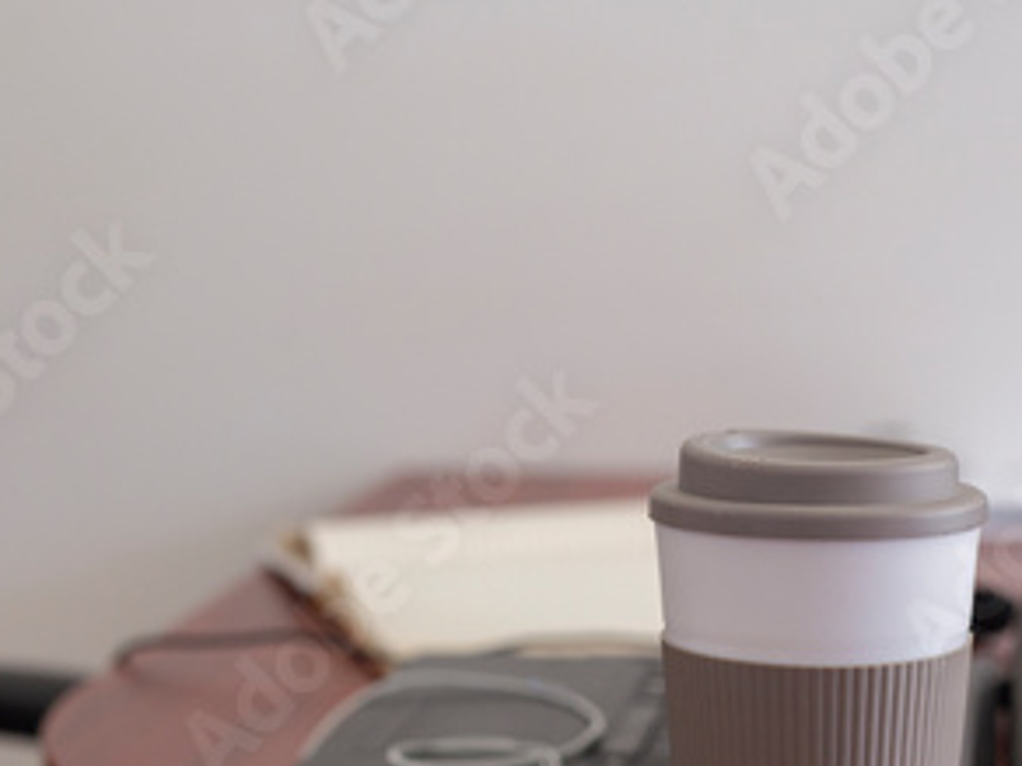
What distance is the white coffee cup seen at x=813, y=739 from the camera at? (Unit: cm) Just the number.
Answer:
75.6
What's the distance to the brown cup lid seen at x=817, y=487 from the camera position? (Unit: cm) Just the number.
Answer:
74.2
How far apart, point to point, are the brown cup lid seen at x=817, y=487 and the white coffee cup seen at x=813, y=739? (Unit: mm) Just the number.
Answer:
66
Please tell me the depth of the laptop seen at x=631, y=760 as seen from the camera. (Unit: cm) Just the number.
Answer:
102.3
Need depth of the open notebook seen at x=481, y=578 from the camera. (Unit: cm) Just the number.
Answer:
134.6
